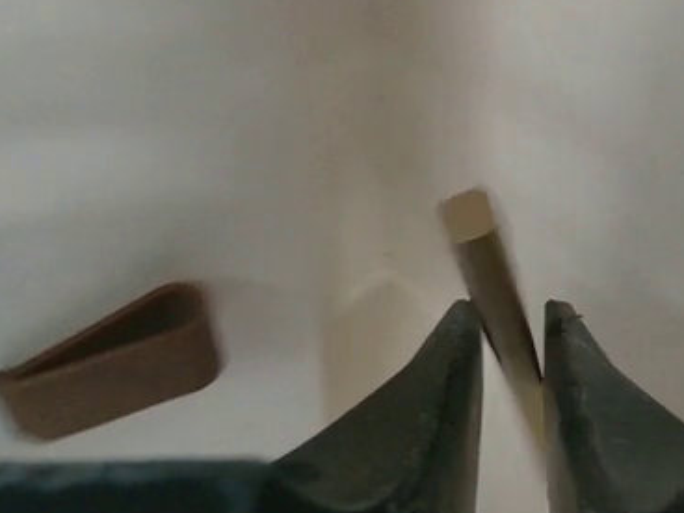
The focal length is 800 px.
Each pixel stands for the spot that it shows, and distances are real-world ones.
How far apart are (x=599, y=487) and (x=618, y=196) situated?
0.136 metres

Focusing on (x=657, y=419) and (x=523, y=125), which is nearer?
(x=657, y=419)

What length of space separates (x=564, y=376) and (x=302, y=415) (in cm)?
13.1

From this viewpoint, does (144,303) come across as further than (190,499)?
Yes

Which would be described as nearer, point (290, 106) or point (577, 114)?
point (290, 106)

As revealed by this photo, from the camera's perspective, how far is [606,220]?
0.632 feet

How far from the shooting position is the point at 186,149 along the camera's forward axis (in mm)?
140

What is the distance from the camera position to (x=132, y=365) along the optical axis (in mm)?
155

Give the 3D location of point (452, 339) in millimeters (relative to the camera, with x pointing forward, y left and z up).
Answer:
(117, -16, -12)

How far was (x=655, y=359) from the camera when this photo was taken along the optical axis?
204 mm

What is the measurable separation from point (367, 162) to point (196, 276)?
124 mm

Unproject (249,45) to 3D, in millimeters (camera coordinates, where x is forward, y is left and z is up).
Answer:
(135, 14, 34)

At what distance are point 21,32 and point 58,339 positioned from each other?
2.25 inches

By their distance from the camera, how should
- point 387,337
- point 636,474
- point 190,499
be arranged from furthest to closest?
point 387,337
point 636,474
point 190,499

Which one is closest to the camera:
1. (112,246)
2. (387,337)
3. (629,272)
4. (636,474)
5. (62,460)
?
(636,474)

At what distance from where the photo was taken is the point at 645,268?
0.190m

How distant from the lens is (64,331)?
14.9 centimetres

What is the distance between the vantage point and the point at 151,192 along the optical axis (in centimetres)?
14.1

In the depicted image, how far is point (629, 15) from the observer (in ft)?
0.506

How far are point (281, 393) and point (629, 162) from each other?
10.1cm

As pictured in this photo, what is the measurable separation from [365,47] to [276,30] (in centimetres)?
10.9

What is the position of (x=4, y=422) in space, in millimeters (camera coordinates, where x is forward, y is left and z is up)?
(155, 56, -28)

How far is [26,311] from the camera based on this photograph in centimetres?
14.2
